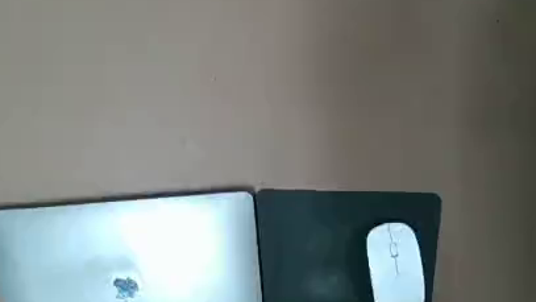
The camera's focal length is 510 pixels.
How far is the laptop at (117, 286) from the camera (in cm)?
60.0
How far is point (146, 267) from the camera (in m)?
0.585
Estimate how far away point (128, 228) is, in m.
0.575
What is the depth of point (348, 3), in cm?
53.0
